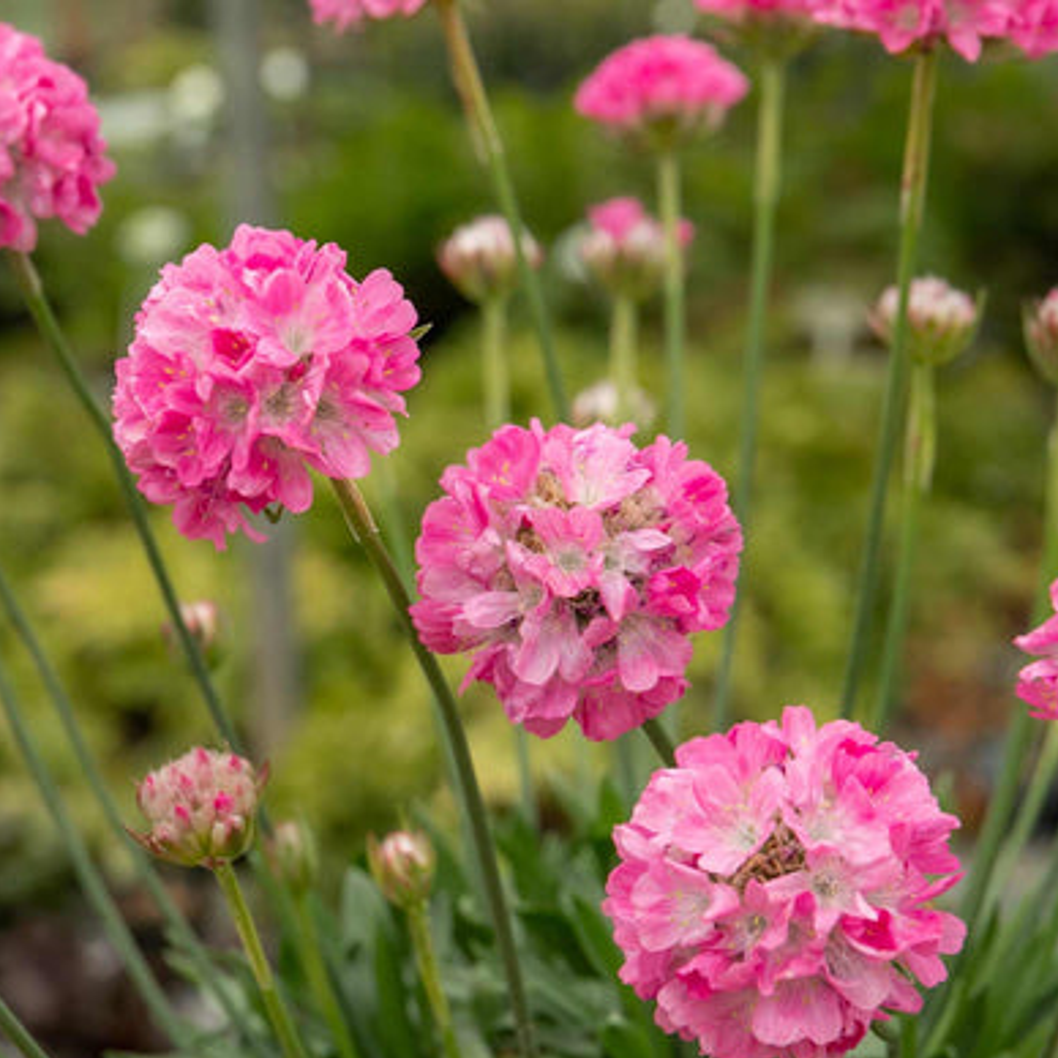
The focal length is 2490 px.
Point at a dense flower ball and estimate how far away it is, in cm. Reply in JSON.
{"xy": [783, 890], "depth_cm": 25.2}
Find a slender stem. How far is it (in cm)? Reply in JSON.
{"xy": [753, 331], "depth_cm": 37.8}
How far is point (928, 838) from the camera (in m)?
0.259
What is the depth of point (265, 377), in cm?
26.1
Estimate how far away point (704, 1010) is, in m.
0.259
